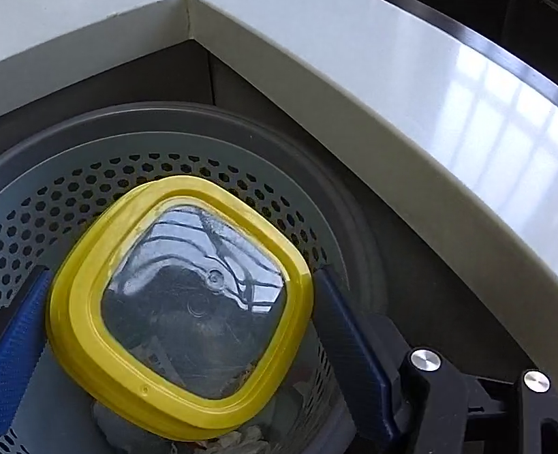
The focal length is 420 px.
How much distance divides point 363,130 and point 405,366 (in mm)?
112

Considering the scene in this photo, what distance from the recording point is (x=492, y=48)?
0.200m

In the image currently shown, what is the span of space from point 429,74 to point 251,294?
5.23 inches

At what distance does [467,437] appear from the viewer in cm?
7.7

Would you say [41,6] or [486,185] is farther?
[41,6]

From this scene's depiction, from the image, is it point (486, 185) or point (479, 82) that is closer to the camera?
point (486, 185)

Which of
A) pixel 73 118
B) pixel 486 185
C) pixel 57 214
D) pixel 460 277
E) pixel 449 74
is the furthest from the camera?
pixel 57 214

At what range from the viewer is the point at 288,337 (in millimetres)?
117

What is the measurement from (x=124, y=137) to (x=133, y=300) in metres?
0.195

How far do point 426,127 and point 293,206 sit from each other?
0.119 metres

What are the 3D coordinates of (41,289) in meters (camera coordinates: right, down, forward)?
(-0.060, 0.018, 0.095)

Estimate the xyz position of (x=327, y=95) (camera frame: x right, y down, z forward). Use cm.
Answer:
(2.3, -5.7, 17.9)

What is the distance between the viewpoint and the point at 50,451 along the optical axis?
0.789 ft

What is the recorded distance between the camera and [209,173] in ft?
0.963

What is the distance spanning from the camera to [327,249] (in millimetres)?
237

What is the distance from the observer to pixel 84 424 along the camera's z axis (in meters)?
0.346

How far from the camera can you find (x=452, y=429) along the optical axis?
6.5cm

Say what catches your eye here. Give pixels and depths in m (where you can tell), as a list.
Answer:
- yellow-rimmed clear lid (184,311)
- perforated grey plastic bin (18,229): 0.260 m
